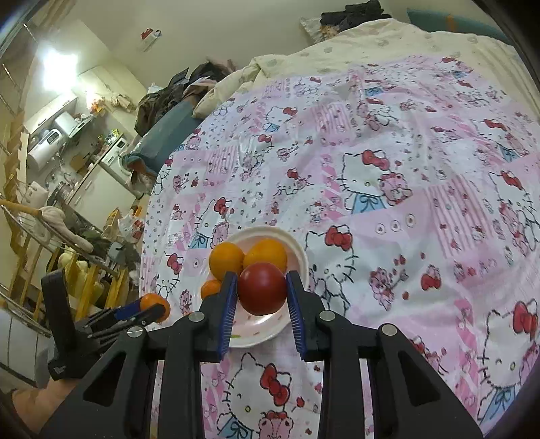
Report the depth difference of pixel (114, 220) with respect to pixel (188, 281).
Options: 0.845 m | 0.518 m | 0.317 m | 1.380 m
1.380 m
Report the depth difference of pixel (97, 137) with respect to pixel (224, 47).
Options: 3.486 m | 1.079 m | 1.940 m | 0.601 m
1.079 m
Report the depth difference of pixel (145, 91) with respect to pixel (376, 195).
Options: 2.239 m | 1.024 m | 0.468 m
2.239 m
What is the distance between the camera and pixel (361, 103)?
Options: 1.154 m | 2.106 m | 0.346 m | 0.632 m
0.346 m
Measure how far pixel (97, 137) and pixel (188, 281) are from each other.
Options: 3.157 m | 1.362 m | 2.074 m
3.157 m
I'd like to know the distance between pixel (145, 91) and pixel (376, 195).
Options: 3.721 m | 2.489 m
3.721 m
